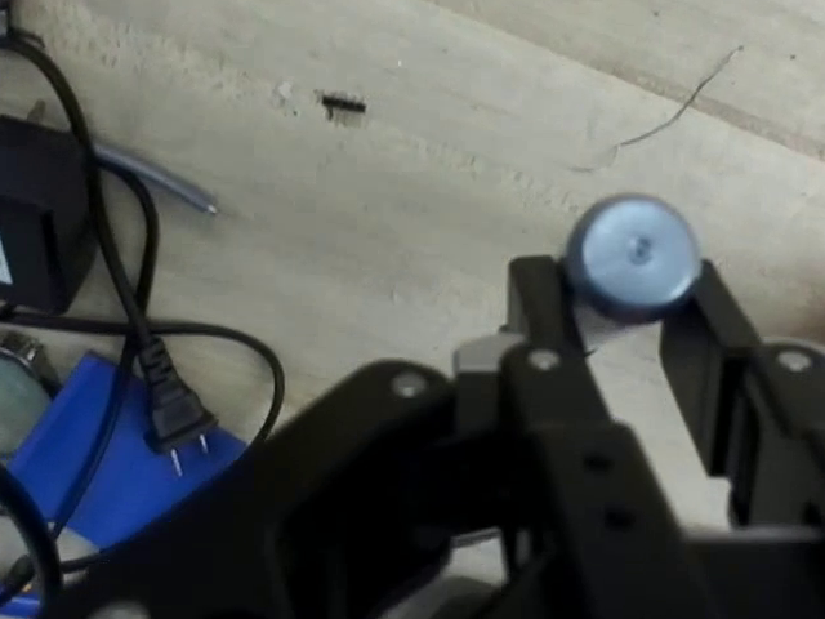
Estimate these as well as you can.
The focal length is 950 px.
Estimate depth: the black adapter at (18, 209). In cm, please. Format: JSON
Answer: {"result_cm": 29.7}
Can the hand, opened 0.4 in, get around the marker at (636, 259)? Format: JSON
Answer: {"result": false}
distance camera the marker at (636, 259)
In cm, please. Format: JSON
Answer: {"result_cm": 15.5}
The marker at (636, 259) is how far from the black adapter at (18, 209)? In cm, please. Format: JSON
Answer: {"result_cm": 21.9}
